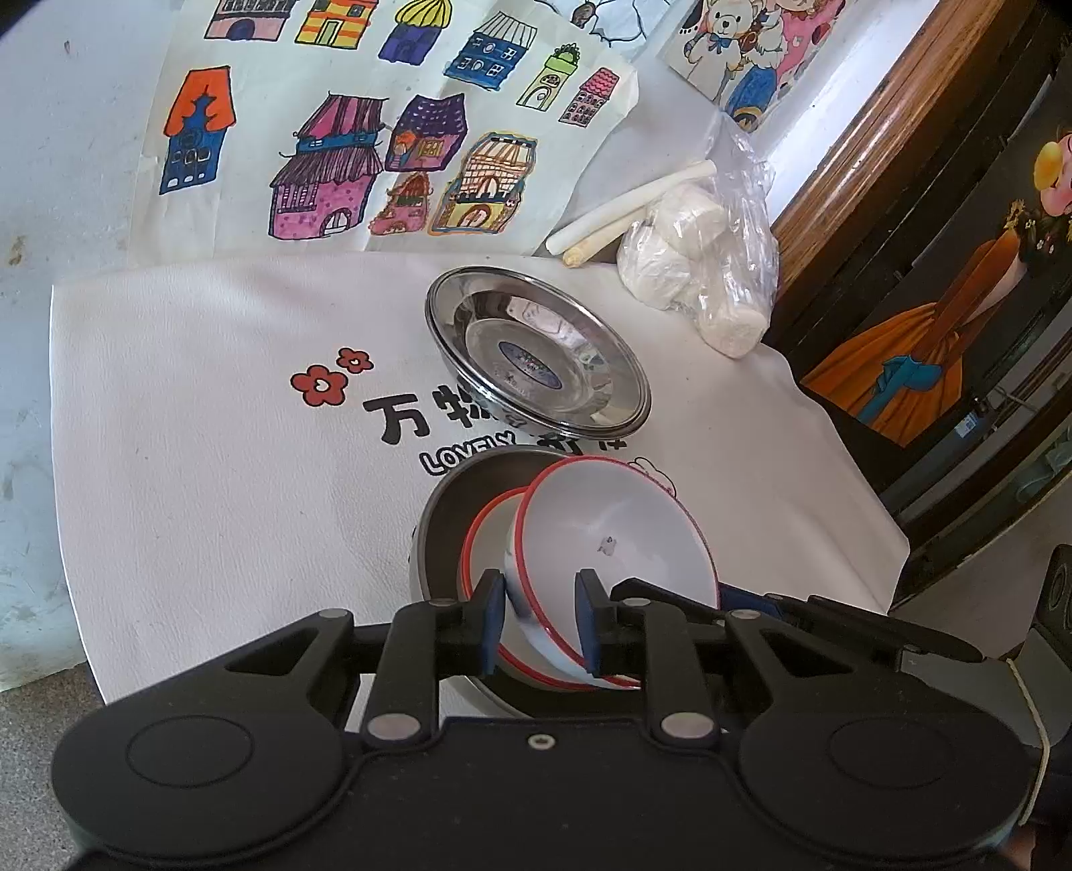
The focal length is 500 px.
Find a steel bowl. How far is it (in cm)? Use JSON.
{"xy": [537, 361], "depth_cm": 35.1}
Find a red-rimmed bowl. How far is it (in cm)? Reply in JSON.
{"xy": [589, 512], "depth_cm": 18.1}
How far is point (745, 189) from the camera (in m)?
0.440
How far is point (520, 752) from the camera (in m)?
0.055
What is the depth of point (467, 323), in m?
0.328
